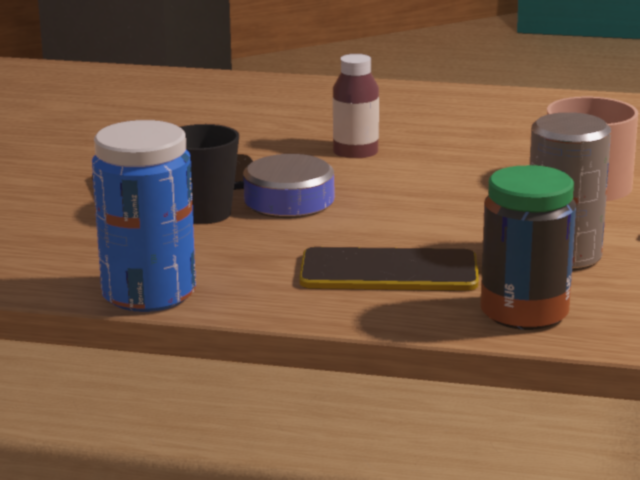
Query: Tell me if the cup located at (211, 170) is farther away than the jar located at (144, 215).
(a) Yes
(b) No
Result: (a)
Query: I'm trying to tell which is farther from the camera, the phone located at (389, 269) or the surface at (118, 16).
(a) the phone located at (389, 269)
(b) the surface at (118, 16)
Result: (b)
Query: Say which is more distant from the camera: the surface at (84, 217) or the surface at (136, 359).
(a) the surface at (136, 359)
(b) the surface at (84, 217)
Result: (a)
